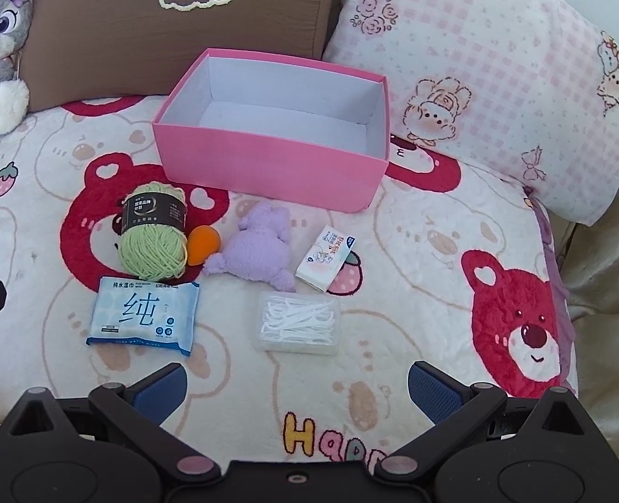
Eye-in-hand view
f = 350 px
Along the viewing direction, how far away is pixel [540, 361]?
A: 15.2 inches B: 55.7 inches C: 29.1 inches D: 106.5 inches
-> A
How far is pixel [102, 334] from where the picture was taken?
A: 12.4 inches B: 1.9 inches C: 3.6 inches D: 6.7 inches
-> A
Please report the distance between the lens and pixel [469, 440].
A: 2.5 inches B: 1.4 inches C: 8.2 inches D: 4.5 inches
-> A
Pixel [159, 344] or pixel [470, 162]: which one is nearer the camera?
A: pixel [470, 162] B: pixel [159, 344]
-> B
